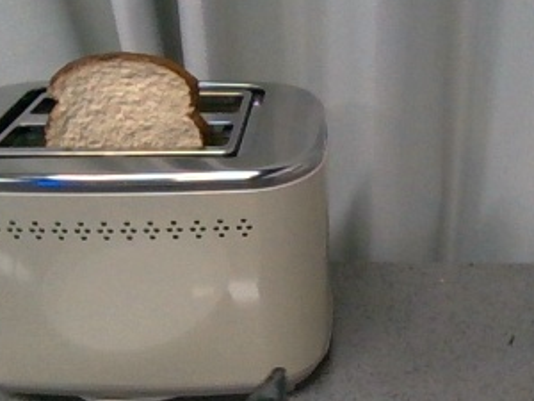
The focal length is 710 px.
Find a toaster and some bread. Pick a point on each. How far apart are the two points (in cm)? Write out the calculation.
Toaster: pixel (120, 277), depth: about 42.3 cm
Bread: pixel (120, 102), depth: about 43.2 cm
Offset across the image: about 10.6 cm
Depth offset = 43.2 - 42.3 = 0.9 cm
Distance = sqrt(offset across the image^2 + depth offset^2) = sqrt(10.6^2 + 0.9^2) = 10.6 cm
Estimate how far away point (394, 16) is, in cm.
54.8
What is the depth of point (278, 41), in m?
0.60
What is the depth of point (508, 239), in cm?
65.1
